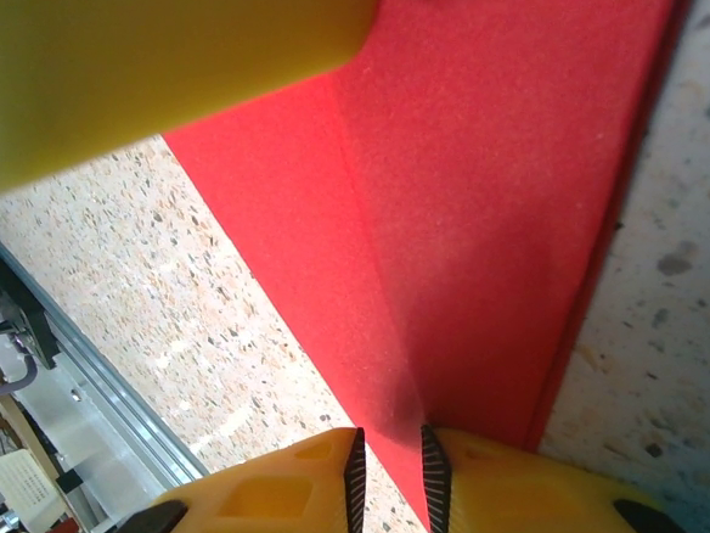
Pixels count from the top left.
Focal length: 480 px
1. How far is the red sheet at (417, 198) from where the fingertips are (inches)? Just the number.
2.0
